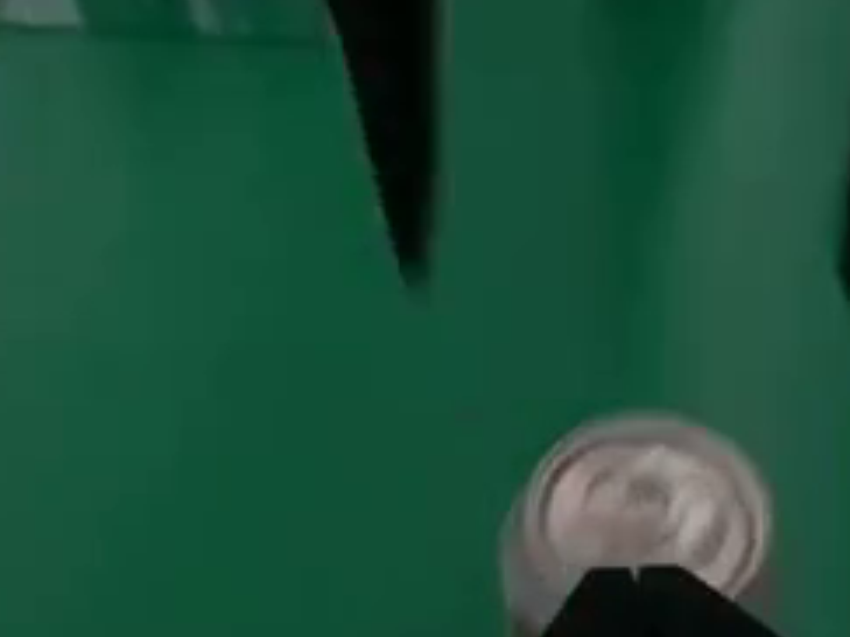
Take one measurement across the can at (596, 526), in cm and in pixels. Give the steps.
Physical span ≈ 6.3 cm
Endpoints: (497, 553), (764, 482)
Span in pixels = √((764 − 497)² + (553 − 482)²) = 276 px
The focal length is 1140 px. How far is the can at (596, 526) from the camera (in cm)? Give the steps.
Distance from the camera = focal length × physical span / span in pixels = 1140 × 6.3 / 276 = 26.0 cm
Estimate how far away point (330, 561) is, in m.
0.39
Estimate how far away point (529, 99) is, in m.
0.54
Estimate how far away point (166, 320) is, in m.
0.46
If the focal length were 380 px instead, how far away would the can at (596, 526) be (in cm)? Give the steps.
Distance from the camera = focal length × physical span / span in pixels = 380 × 6.3 / 276 = 8.7 cm
